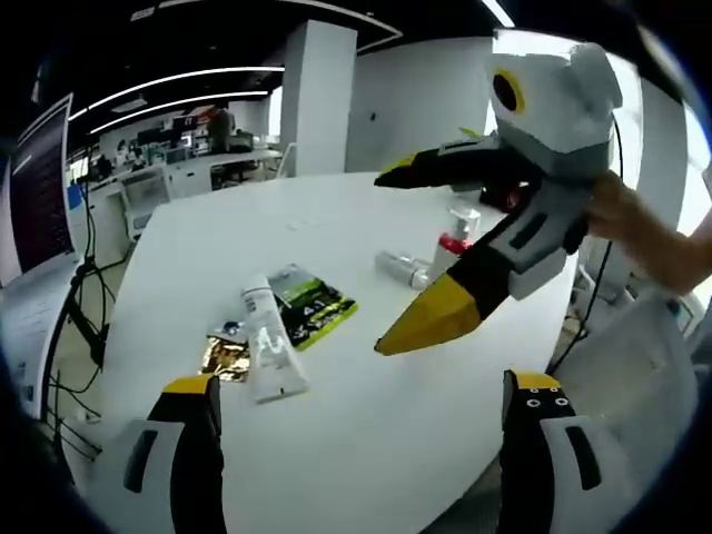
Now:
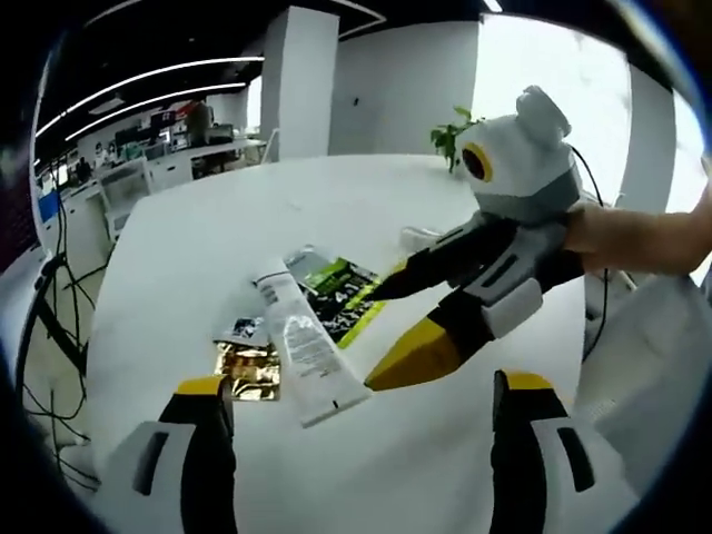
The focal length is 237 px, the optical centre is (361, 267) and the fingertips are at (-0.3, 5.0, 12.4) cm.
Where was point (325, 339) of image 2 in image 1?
[285, 343]
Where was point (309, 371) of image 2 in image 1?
[269, 363]
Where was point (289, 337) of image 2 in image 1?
[259, 338]
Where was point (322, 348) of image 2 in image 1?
[281, 349]
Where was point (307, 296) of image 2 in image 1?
[282, 308]
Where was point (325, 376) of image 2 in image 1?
[279, 369]
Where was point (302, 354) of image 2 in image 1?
[266, 351]
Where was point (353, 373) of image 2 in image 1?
[299, 370]
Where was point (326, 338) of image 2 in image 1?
[286, 342]
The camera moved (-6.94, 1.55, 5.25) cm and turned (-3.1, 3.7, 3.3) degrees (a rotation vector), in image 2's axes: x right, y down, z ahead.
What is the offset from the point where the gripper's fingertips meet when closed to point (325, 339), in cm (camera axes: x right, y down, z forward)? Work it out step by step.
Same point in image 1: (285, 343)
Lens distortion: too large to triangulate
Depth by eye ≈ 20.1 cm
Right of the camera ≈ -3.2 cm
Down from the camera ≈ 6.4 cm
From the fingertips = (right, down, depth) - fingertips = (-3.2, 6.4, 20.1) - (-0.3, 5.0, 12.4) = (-2.9, 1.4, 7.7) cm
If I closed now, would that point be between the fingertips? no
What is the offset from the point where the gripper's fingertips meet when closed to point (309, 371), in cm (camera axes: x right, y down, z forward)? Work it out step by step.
Same point in image 1: (269, 363)
Lens distortion: too large to triangulate
Depth by eye ≈ 17.8 cm
Right of the camera ≈ -4.2 cm
Down from the camera ≈ 8.5 cm
From the fingertips = (right, down, depth) - fingertips = (-4.2, 8.5, 17.8) - (-0.3, 5.0, 12.4) = (-3.9, 3.5, 5.4) cm
If I closed now, would that point be between the fingertips? no
